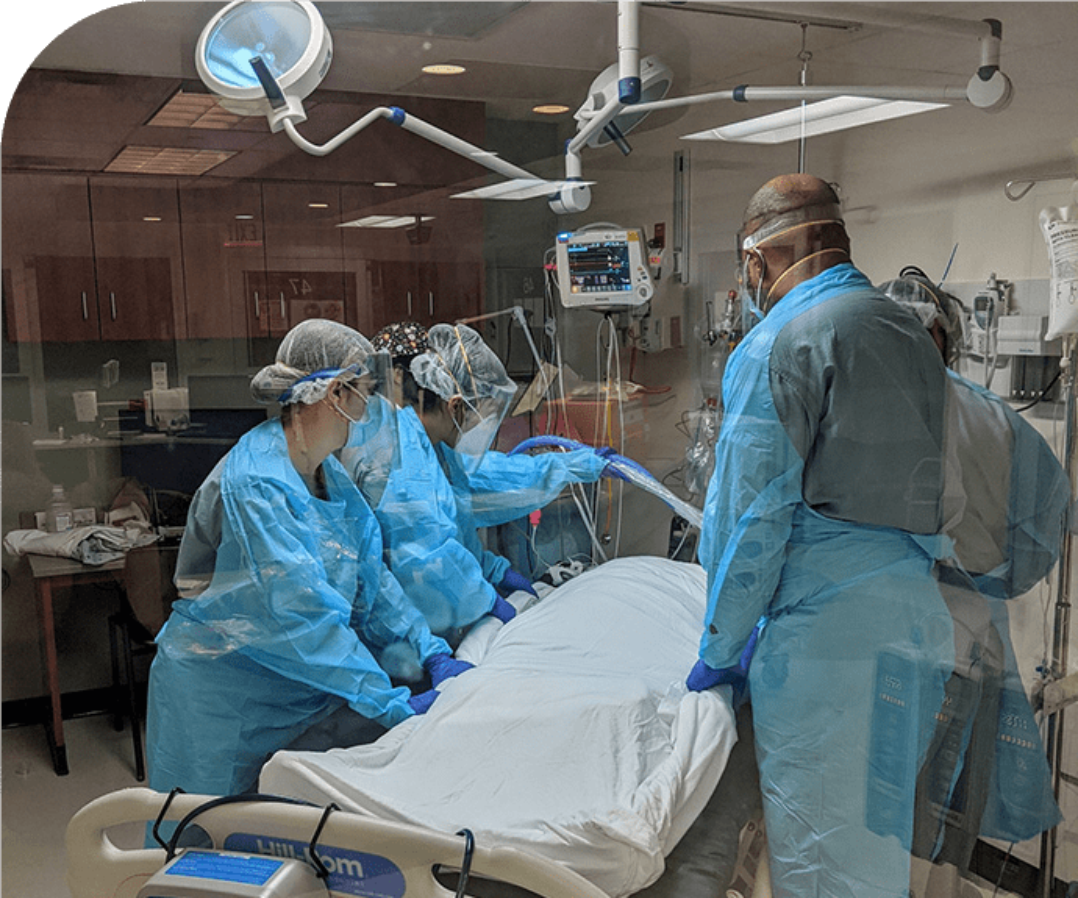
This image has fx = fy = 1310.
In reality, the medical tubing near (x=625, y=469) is 0.03 m wide.
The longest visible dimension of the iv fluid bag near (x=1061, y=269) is 0.27 m.
